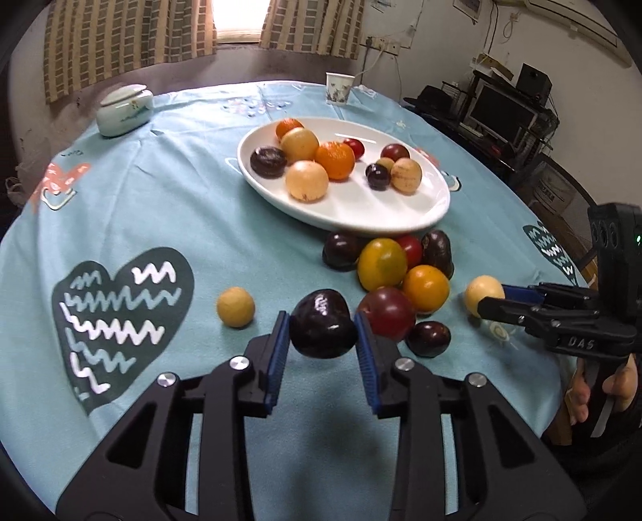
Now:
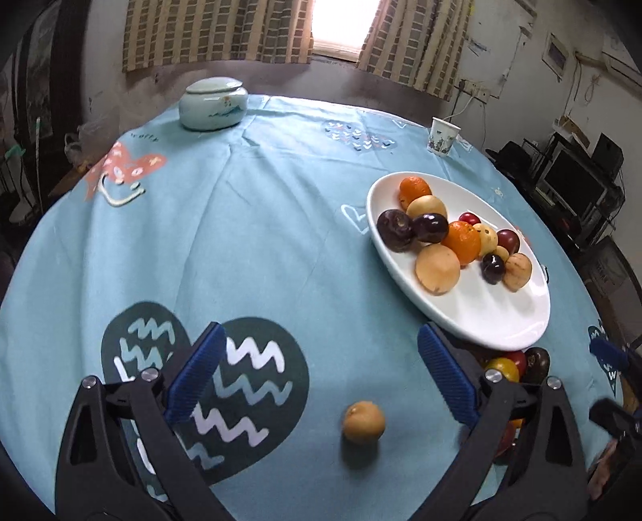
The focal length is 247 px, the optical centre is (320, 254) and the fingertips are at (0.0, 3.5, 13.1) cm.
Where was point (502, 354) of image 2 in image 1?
[382, 236]
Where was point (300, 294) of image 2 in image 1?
[189, 224]
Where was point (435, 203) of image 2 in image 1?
[304, 133]
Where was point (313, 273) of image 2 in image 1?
[199, 209]
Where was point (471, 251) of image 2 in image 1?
[343, 162]
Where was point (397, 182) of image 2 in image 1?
[274, 127]
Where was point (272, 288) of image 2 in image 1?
[168, 226]
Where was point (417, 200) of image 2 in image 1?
[287, 135]
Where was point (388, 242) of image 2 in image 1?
[259, 171]
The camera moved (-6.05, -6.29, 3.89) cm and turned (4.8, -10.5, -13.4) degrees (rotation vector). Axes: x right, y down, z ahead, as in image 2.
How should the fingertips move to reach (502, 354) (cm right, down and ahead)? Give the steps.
Match in image 1: (382, 236)
Lens distortion: too large to triangulate
Depth by eye ~ 15.0 cm
Right of the camera ~ 14.9 cm
Down from the camera ~ 8.3 cm
Offset = (right, down, depth) - fingertips = (14.9, 8.3, 15.0) - (0.0, 3.5, 13.1) = (14.9, 4.8, 1.9) cm
Would closing now pinch that exact spot? no
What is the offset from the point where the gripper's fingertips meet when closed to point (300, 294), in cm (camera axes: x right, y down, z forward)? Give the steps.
Match in image 1: (189, 224)
Lens distortion: too large to triangulate
Depth by eye ~ 18.7 cm
Right of the camera = (x - centre x) * depth / focal length = (300 - 320) * 18.7 / 247 = -1.5 cm
Down from the camera = (y - centre y) * depth / focal length = (294 - 254) * 18.7 / 247 = 3.0 cm
Offset = (right, down, depth) - fingertips = (-1.5, 3.0, 18.7) - (0.0, 3.5, 13.1) = (-1.5, -0.5, 5.6) cm
Would closing now pinch that exact spot? no
